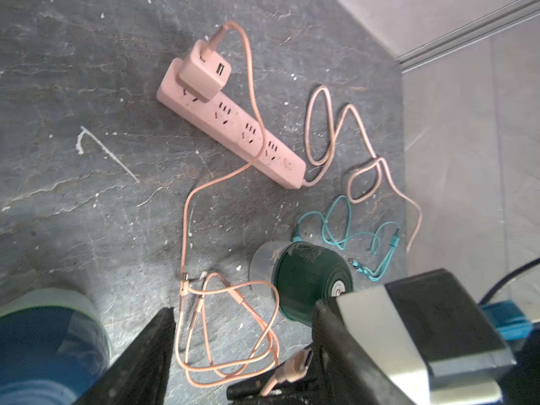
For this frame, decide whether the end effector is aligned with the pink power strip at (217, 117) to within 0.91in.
no
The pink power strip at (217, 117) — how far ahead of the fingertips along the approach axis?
Estimated 0.215m.
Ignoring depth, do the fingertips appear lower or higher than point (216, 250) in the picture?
In the picture, the fingertips appear lower than point (216, 250).
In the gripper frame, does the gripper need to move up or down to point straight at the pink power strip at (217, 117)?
Go up.
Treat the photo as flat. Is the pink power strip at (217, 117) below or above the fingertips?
In the photo, the pink power strip at (217, 117) is above the fingertips.
